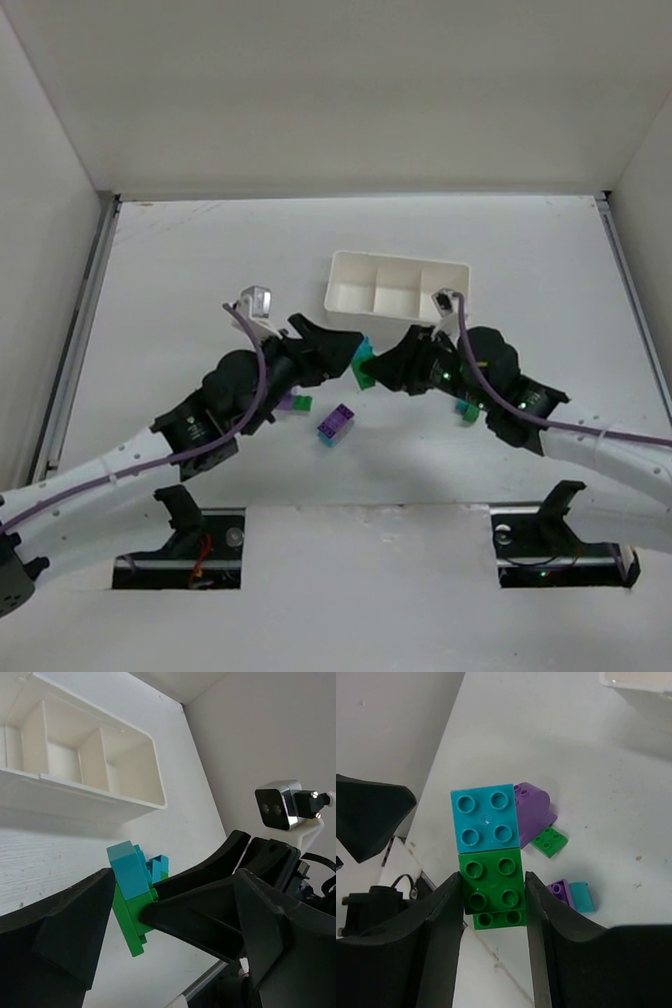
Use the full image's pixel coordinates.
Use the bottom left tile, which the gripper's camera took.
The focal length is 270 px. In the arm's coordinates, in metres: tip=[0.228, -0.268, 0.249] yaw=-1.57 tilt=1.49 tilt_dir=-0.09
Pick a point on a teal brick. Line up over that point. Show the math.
Teal brick: at (129, 870)
Spot straight below the gripper: (3, 941)
Gap right in the image ≈ 0.006 m
Gap up in the image ≈ 0.021 m
Image right, in the arm's axes = (cos(yaw), sin(yaw)) = (cos(-1.57), sin(-1.57)) = (0.001, -1.000)
Image up, in the arm's axes = (-sin(yaw), cos(yaw)) = (1.000, 0.001)
Move = gap right × image right + gap up × image up = 0.006 × (0.001, -1.000) + 0.021 × (1.000, 0.001) = (0.021, -0.006) m
Goal = tip + move = (0.228, -0.268) + (0.021, -0.006) = (0.249, -0.274) m
Distance to move = √(0.021² + (-0.006)²) = 0.022 m
Lined up before moving (within 0.02 m)? 0.022 ≥ 0.02, so no
